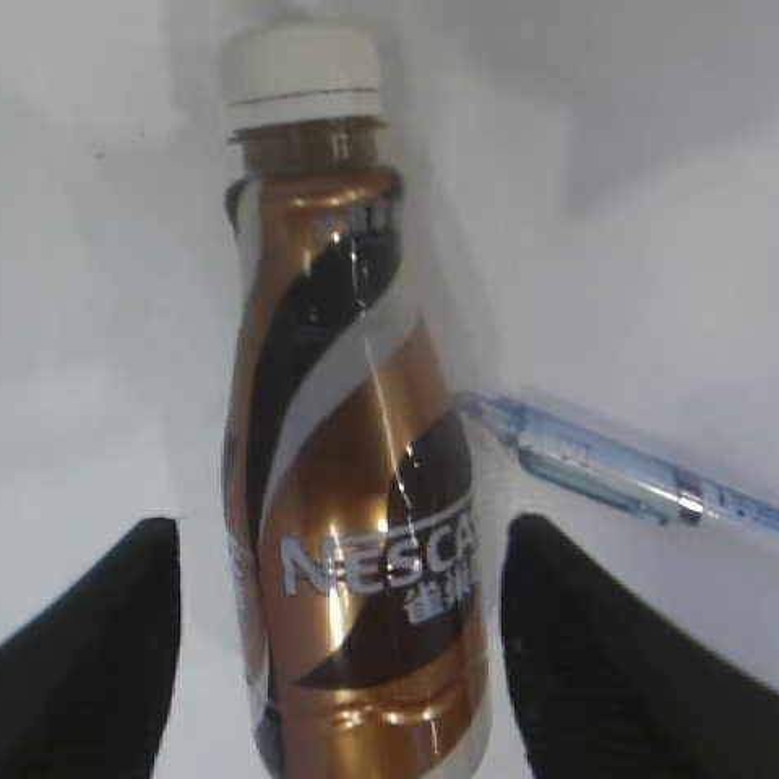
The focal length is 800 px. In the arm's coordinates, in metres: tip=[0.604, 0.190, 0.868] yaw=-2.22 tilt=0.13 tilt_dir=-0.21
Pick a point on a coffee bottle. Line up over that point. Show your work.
Coffee bottle: pixel (351, 489)
Where the gripper would land: (350, 483)
Gap right in the image ~ 0.000 m
Gap up in the image ~ -0.001 m
Image right, in the arm's axes = (cos(yaw), sin(yaw)) = (cos(-2.22), sin(-2.22)) = (-0.605, -0.797)
Image up, in the arm's axes = (-sin(yaw), cos(yaw)) = (0.797, -0.605)
Move = gap right * image right + gap up * image up = 0.000 * (-0.605, -0.797) + (-0.001) * (0.797, -0.605) = (-0.001, 0.001) m
Goal = tip + move = (0.604, 0.190) + (-0.001, 0.001) = (0.603, 0.191) m
Length of the move = sqrt((-0.001)**2 + 0.001**2) = 0.001 m
Lined up before the move (within 0.02 m)? 0.001 < 0.02, so yes
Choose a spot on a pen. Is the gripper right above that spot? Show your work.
Pen: pixel (667, 489)
Where the gripper would land: (350, 483)
Gap right in the image ~ 0.078 m
Gap up in the image ~ -0.019 m
Image right, in the arm's axes = (cos(yaw), sin(yaw)) = (cos(-2.22), sin(-2.22)) = (-0.605, -0.797)
Image up, in the arm's axes = (-sin(yaw), cos(yaw)) = (0.797, -0.605)
Move = gap right * image right + gap up * image up = 0.078 * (-0.605, -0.797) + (-0.019) * (0.797, -0.605) = (-0.062, -0.051) m
Goal = tip + move = (0.604, 0.190) + (-0.062, -0.051) = (0.542, 0.139) m
Length of the move = sqrt((-0.062)**2 + (-0.051)**2) = 0.080 m
Lined up (within 0.02 m)? 0.080 >= 0.02, so no
